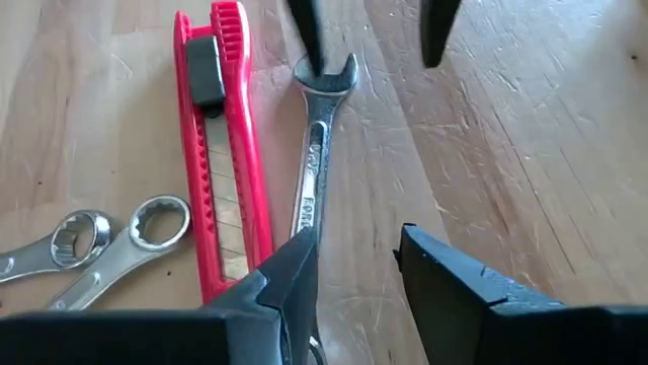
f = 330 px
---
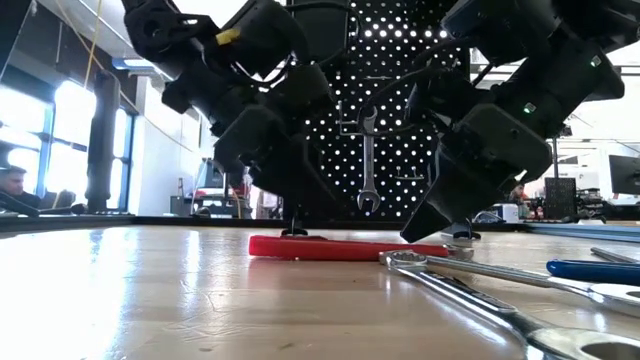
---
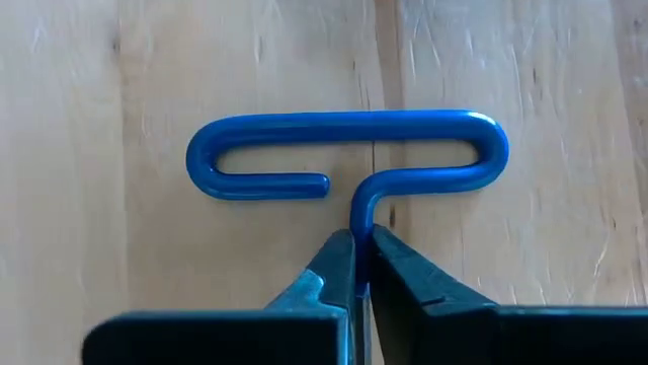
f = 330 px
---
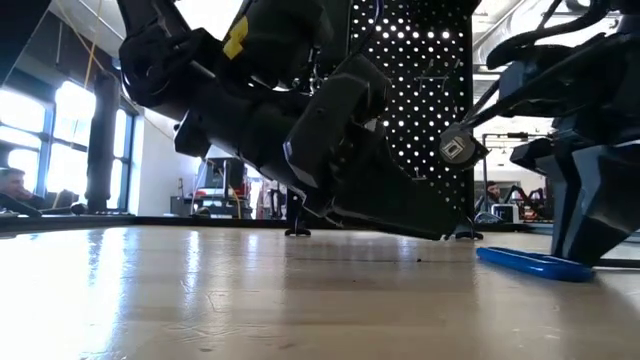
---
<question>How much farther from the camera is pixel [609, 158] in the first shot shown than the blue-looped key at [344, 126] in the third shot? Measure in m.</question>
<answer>0.034</answer>
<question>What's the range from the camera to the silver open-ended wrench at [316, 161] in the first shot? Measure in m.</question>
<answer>0.136</answer>
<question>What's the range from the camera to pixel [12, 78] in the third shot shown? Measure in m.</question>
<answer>0.095</answer>
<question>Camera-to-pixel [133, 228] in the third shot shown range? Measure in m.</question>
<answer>0.095</answer>
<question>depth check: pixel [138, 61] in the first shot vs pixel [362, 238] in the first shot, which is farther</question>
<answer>pixel [138, 61] in the first shot</answer>
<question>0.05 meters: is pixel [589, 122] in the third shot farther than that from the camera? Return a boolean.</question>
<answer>true</answer>
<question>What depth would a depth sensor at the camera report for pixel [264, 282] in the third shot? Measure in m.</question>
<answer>0.097</answer>
